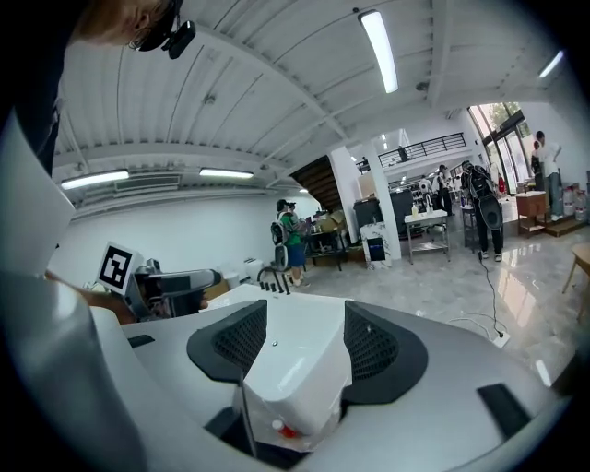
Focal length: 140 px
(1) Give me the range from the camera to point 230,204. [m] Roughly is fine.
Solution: 3.7
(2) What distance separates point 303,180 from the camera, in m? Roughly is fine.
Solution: 4.3
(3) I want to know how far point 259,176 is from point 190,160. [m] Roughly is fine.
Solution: 1.9
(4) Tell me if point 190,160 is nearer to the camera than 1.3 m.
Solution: No
